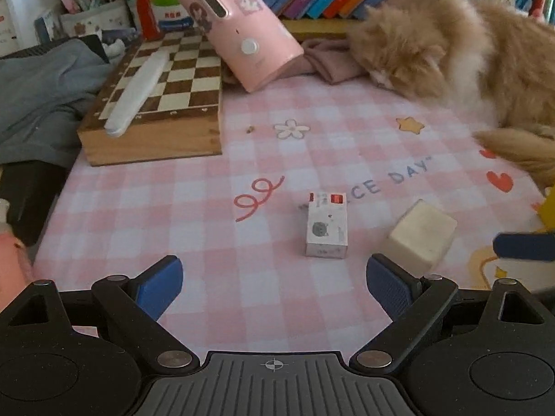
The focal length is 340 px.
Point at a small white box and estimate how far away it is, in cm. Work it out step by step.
Location: (328, 209)
Opposite edges: (307, 224), (347, 226)
Span in pixels = sqrt((347 - 307)^2 + (226 - 224)^2) = 40 px
Physical span: about 3.0 cm
Distance = focal length * physical span / span in pixels = 340 * 3.0 / 40 = 25.5 cm
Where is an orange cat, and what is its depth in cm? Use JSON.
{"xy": [432, 44], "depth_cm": 37.3}
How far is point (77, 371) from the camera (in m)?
0.05
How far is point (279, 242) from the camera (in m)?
0.26
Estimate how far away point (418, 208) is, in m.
0.24
